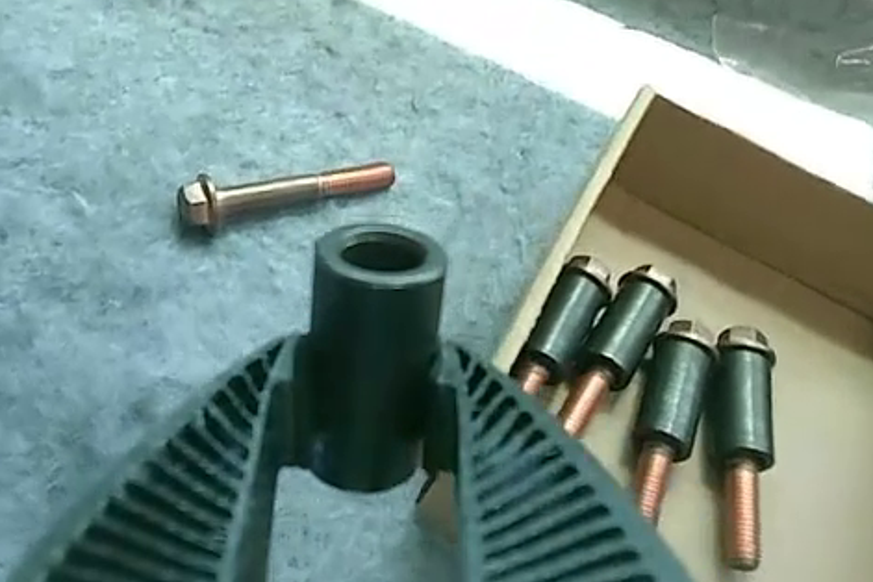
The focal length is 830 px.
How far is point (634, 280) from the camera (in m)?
0.280
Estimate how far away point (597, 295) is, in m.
0.272
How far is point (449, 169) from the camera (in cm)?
31.4
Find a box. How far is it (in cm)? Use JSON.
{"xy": [855, 258], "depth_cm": 29.6}
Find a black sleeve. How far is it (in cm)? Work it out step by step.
Pixel: (375, 347)
Opposite edges: (358, 492), (384, 222)
Span in pixels = √((384 − 358)² + (492 − 222)²) = 271 px
Physical span ≈ 4.1 cm
Depth = focal length × physical span / span in pixels = 830 × 4.1 / 271 = 12.6 cm
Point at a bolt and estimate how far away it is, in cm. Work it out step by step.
Pixel: (284, 193)
Opposite edges: (178, 205), (384, 190)
Span in pixels = √((384 − 178)² + (205 − 190)²) = 207 px
Physical span ≈ 7.3 cm
Depth = focal length × physical span / span in pixels = 830 × 7.3 / 207 = 29.3 cm
